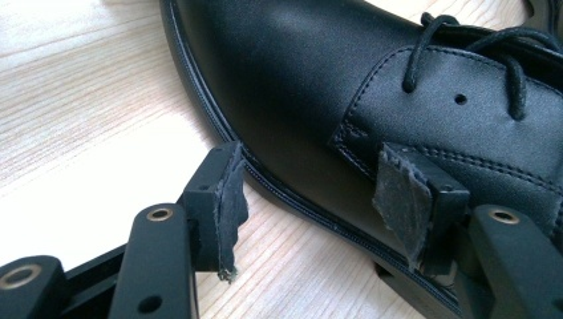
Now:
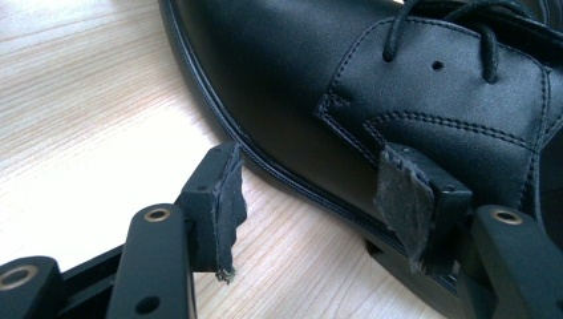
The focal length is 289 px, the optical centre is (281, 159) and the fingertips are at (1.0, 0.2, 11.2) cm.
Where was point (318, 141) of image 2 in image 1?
[330, 170]
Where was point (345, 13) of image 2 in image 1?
[361, 37]
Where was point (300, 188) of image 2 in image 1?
[310, 212]
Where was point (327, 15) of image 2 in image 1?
[342, 38]
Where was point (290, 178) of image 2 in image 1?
[299, 202]
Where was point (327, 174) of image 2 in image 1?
[339, 202]
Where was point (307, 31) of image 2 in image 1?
[321, 54]
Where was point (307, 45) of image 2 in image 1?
[321, 70]
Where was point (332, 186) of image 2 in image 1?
[344, 213]
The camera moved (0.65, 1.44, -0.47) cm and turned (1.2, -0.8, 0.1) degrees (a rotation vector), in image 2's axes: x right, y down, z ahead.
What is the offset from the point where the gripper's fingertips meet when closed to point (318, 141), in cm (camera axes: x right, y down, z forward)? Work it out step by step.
In image 1: (330, 170)
Lens distortion: small
With the camera's turn undone = (330, 170) rotated by (-1.2, 0.8, -0.1) degrees = (334, 176)
Disparity in y = 176 - 141 = 35 px
Pixels from centre = 176 - 159 = 17 px
Depth = (focal length × move down - pixels from centre × move ahead) / disparity = (289 × 1.44 - 17 × (-0.47)) / 35 = (416.16 - (-7.99)) / 35 = 424.15 / 35 = 12.1 cm
Right of the camera = (x - centre x) × depth / focal length = (318 - 281) × 12.1 / 289 = 1.5 cm
Down from the camera = (y - centre y) × depth / focal length = (141 - 159) × 12.1 / 289 = -0.8 cm
From the fingertips = (right, down, depth) - fingertips = (1.5, -0.8, 12.1) - (1.0, 0.2, 11.2) = (0.5, -1.0, 0.9) cm
If I closed now, would that point be between the fingertips? maybe
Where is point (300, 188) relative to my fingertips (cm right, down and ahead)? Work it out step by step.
In image 1: (310, 212)
Lens distortion: small
With the camera's turn undone = (310, 212) rotated by (-1.2, 0.8, -0.1) degrees = (314, 218)
Disparity in y = 218 - 188 = 30 px
Pixels from centre = 218 - 159 = 59 px
Depth = (focal length × move down - pixels from centre × move ahead) / disparity = (289 × 1.44 - 59 × (-0.47)) / 30 = (416.16 - (-27.73)) / 30 = 443.89 / 30 = 14.8 cm
Right of the camera = (x - centre x) × depth / focal length = (300 - 281) × 14.8 / 289 = 1.0 cm
Down from the camera = (y - centre y) × depth / focal length = (188 - 159) × 14.8 / 289 = 1.5 cm
From the fingertips = (right, down, depth) - fingertips = (1.0, 1.5, 14.8) - (1.0, 0.2, 11.2) = (0.0, 1.3, 3.6) cm
If I closed now, would that point be between the fingertips? no
